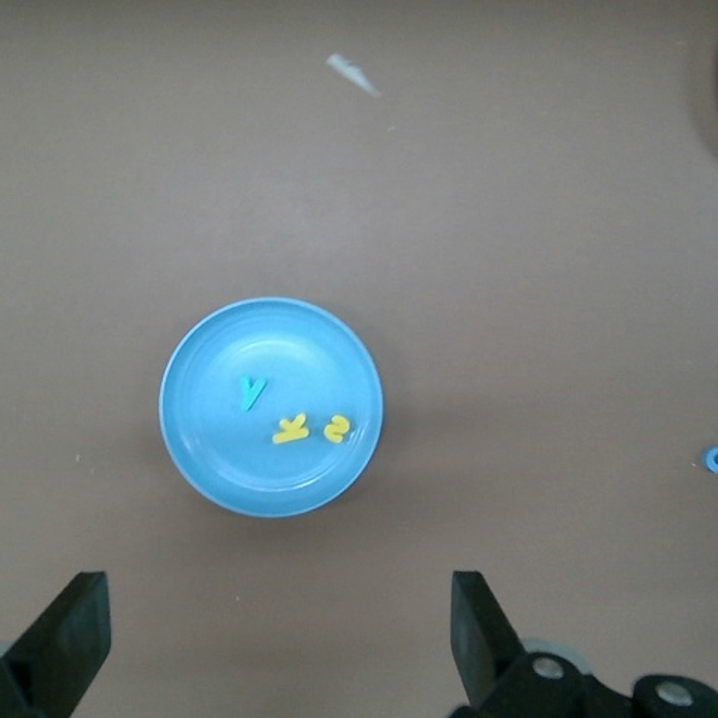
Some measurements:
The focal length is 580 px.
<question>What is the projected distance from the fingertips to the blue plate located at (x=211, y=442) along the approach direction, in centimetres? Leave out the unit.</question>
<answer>36.5</answer>
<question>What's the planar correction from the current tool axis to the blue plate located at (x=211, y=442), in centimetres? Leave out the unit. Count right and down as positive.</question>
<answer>-8.8, 4.0</answer>
